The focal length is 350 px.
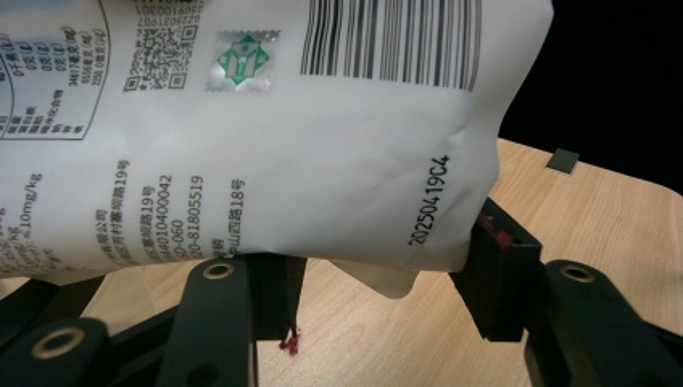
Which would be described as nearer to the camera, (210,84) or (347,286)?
(210,84)

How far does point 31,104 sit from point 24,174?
0.047ft

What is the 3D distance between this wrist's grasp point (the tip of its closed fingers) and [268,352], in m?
0.099

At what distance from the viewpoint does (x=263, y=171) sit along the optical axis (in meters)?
0.059

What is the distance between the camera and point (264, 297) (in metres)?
0.067

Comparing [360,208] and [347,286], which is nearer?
[360,208]

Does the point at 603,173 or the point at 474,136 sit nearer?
the point at 474,136

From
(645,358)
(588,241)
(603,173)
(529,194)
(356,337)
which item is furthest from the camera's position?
(603,173)

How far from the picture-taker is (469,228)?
0.070 meters

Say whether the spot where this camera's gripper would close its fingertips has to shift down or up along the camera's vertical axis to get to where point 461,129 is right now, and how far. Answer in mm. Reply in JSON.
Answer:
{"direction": "up", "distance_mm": 18}

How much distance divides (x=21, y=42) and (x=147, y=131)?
1.24 inches

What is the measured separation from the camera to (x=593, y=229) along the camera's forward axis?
25.0cm

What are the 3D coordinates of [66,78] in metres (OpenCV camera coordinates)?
(-0.051, -0.022, 0.065)

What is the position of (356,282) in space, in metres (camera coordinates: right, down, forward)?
(0.009, 0.052, 0.204)

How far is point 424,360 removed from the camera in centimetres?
16.5

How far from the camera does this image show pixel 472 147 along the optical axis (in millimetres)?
62

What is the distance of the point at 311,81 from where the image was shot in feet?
0.193

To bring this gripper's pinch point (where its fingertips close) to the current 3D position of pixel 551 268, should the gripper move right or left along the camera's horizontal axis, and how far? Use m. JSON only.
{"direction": "right", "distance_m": 0.030}

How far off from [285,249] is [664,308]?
0.238 meters

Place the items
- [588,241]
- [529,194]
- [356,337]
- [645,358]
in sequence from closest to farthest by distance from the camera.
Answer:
[645,358], [356,337], [588,241], [529,194]

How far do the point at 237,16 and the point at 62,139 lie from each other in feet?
0.125

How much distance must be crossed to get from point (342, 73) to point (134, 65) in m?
0.039

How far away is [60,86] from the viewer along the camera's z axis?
0.065 meters

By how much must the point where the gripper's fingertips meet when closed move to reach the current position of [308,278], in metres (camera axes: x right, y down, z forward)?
(-0.029, 0.042, 0.094)

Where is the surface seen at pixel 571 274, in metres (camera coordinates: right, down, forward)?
(0.043, 0.015, 0.064)

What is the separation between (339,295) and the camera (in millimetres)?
196

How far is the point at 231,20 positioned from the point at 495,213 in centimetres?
6.7
